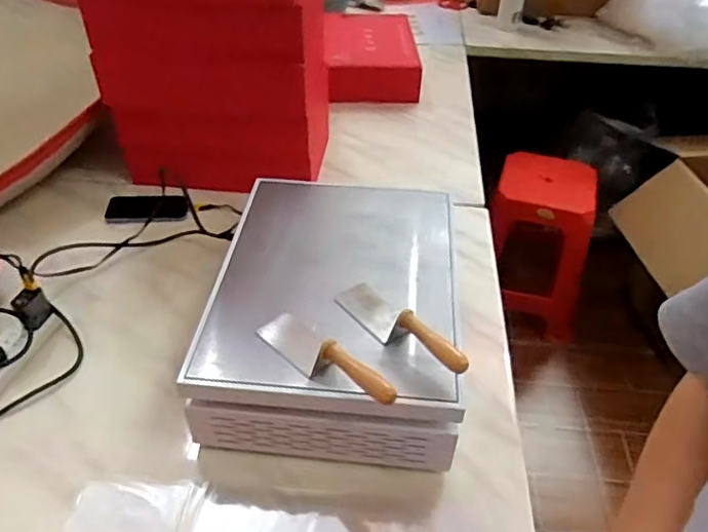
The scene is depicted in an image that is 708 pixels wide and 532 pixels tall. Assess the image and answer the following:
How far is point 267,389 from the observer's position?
2.130 ft

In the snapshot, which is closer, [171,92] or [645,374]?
[171,92]

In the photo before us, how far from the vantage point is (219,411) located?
2.249 ft

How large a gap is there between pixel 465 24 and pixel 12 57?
1.218 metres

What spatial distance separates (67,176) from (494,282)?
32.81 inches

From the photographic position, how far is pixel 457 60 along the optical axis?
5.355 ft

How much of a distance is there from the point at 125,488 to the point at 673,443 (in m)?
0.589

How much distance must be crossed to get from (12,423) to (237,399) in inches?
13.02

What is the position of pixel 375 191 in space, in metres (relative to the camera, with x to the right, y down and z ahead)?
(0.032, -0.115, 0.925)

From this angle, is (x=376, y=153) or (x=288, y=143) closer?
(x=288, y=143)

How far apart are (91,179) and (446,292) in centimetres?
77.3

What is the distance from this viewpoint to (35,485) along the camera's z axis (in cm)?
70.5

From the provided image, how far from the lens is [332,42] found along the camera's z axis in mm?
1357

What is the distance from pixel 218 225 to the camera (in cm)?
108.4

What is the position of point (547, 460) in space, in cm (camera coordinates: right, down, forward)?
(49.2, 49.4, 152.3)

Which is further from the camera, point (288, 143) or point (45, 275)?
point (288, 143)

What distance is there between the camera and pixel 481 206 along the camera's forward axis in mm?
1129

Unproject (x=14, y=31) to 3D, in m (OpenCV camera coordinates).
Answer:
(-0.849, -0.587, 1.501)

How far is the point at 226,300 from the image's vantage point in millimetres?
755

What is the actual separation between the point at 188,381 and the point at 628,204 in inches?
56.76

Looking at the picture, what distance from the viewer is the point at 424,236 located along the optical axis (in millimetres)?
870

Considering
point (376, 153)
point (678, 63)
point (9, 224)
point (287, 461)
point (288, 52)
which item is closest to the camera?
point (287, 461)

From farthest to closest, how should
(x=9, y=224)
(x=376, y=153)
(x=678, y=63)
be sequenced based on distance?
(x=678, y=63), (x=376, y=153), (x=9, y=224)
